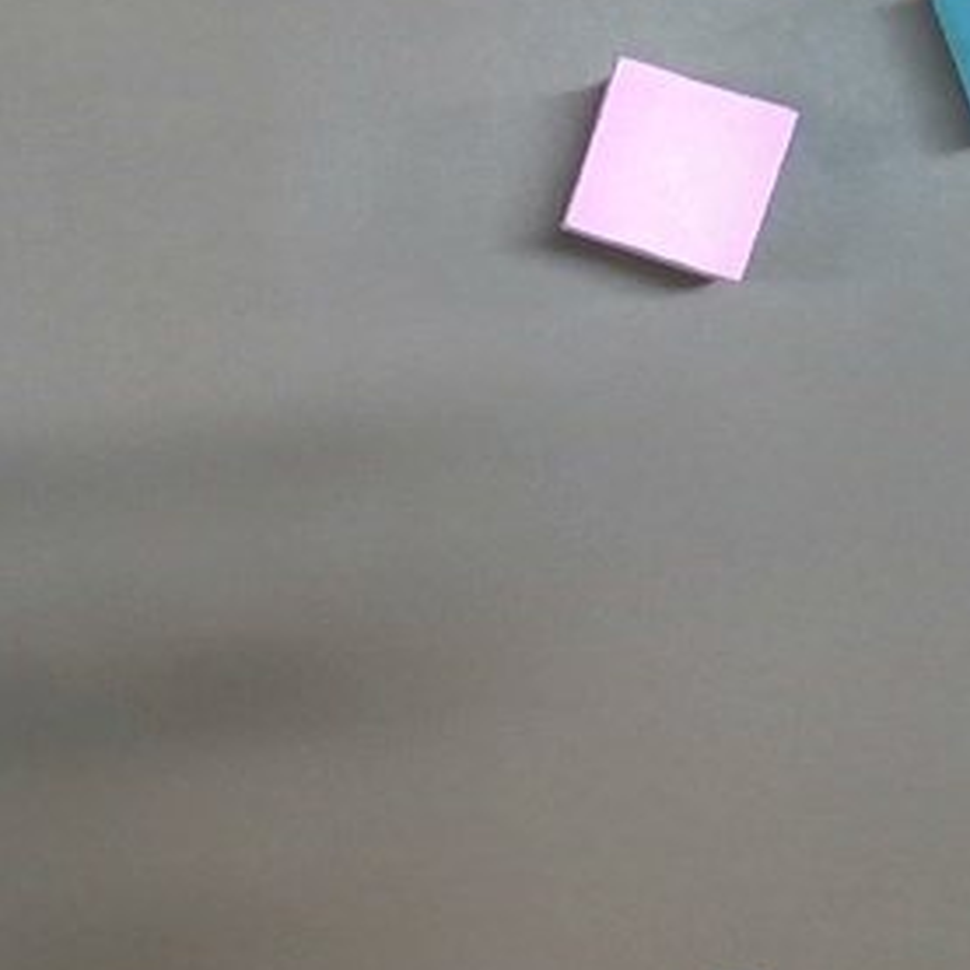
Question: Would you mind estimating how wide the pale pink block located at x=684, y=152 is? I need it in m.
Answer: 0.062 metres

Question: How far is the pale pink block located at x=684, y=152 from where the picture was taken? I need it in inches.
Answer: 17.7 inches

